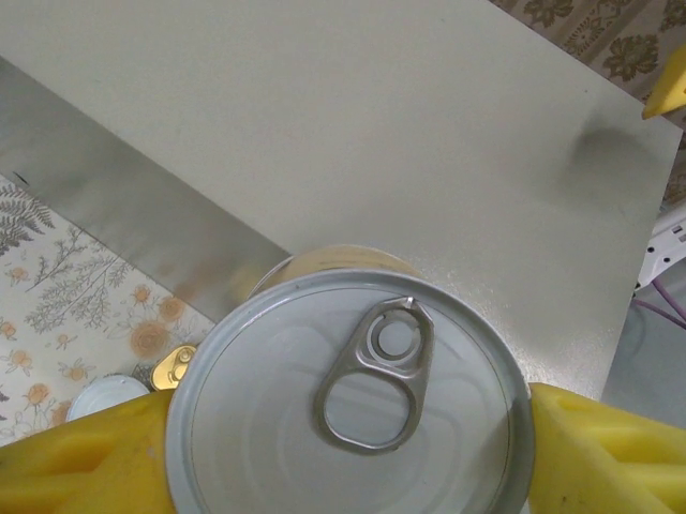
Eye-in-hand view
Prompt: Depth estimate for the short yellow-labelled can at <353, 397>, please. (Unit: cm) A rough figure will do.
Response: 9

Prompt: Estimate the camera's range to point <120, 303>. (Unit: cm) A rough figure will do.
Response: 48

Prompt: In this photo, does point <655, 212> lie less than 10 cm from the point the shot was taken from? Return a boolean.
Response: false

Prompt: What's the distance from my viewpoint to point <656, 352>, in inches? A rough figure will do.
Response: 24

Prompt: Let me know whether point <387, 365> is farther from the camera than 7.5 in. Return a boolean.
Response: false

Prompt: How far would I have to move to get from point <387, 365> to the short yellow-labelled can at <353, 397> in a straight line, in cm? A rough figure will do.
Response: 1

